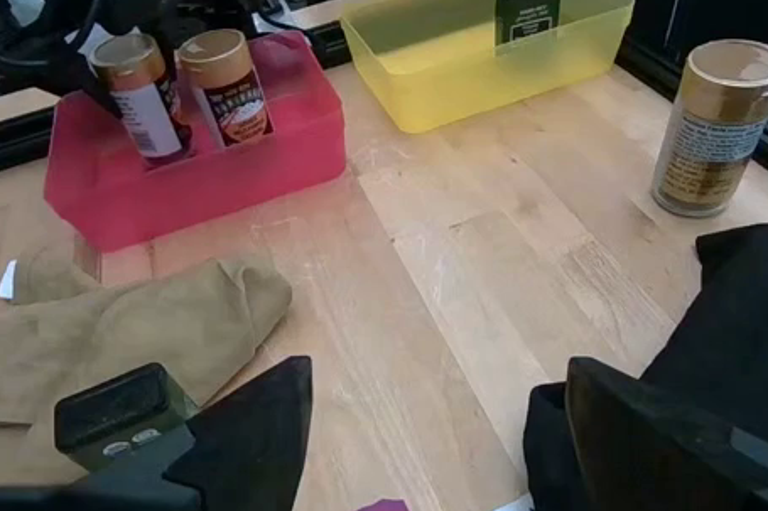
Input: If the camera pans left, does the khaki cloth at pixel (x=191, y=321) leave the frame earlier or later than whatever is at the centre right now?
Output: Later.
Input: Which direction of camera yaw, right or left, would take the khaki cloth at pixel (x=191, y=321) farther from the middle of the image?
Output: Right.
